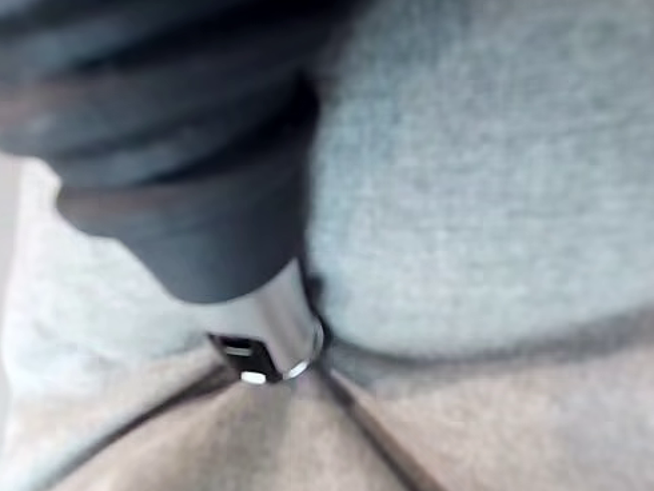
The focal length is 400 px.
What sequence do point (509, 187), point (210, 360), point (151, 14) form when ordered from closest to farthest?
point (151, 14) < point (509, 187) < point (210, 360)

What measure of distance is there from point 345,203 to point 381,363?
0.126 feet

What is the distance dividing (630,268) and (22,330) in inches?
4.63

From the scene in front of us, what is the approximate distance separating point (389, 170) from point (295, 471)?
0.198 ft

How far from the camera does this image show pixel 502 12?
5.7 centimetres

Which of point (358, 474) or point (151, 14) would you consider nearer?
point (151, 14)

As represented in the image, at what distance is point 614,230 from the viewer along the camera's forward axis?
0.066 meters

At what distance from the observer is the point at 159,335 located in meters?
0.084

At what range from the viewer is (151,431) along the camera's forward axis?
85 millimetres

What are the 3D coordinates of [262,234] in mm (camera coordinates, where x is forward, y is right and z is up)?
(64, -10, 2)

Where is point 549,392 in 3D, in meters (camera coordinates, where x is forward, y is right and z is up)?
(0.077, 0.041, -0.027)

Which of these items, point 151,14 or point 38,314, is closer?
point 151,14

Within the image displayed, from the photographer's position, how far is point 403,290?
7.4cm

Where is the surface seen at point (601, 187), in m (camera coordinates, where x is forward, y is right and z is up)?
(0.063, 0.041, 0.009)

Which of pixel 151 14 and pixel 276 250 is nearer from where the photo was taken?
pixel 151 14

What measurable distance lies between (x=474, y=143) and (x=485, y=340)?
0.124 ft

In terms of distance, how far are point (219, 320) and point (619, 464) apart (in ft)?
0.238

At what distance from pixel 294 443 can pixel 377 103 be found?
0.067 m

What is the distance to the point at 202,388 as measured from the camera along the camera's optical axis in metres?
0.088

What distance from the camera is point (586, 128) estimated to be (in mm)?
61

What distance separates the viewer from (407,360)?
0.282 ft

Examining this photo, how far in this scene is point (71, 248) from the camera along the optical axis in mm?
74

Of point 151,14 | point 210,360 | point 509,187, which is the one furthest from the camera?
point 210,360
